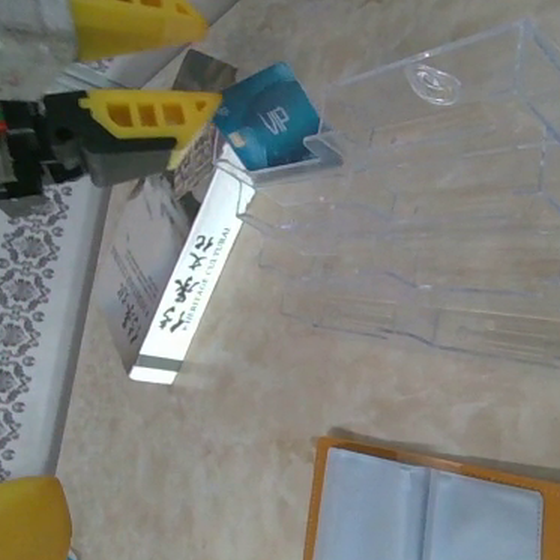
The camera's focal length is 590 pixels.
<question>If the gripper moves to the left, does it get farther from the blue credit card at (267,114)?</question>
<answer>No</answer>
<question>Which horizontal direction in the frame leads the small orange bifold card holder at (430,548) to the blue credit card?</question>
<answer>left</answer>
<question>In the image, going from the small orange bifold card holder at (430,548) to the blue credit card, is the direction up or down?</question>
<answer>up</answer>
